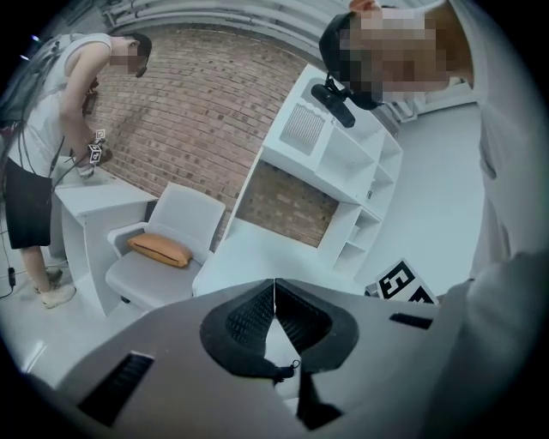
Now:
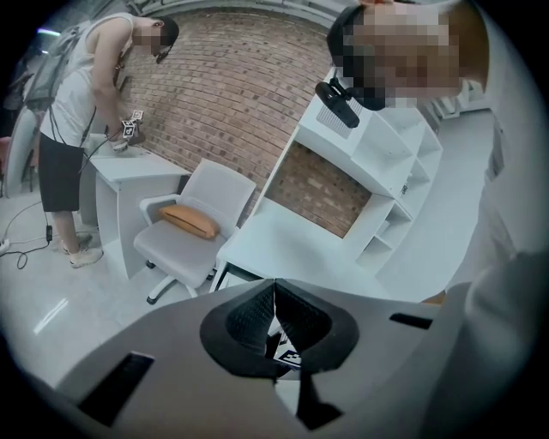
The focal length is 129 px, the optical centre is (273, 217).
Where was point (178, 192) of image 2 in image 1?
[146, 220]
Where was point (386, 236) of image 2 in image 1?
[358, 240]
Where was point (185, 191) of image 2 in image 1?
[153, 218]
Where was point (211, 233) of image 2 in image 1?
[184, 261]
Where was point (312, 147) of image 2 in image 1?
[278, 164]
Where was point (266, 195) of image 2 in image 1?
[237, 216]
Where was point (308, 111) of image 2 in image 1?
[271, 129]
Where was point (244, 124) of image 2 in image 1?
[209, 145]
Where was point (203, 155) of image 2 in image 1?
[169, 179]
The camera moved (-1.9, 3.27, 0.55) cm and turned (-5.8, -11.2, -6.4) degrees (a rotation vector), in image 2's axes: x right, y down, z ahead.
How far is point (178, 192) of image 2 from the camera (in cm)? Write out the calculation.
Match in image 1: (146, 220)
Lens distortion: too large to triangulate
Depth by eye: about 81.6 cm
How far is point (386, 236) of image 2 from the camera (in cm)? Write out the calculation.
Match in image 1: (358, 240)
Lens distortion: too large to triangulate
Depth by eye: about 78.6 cm
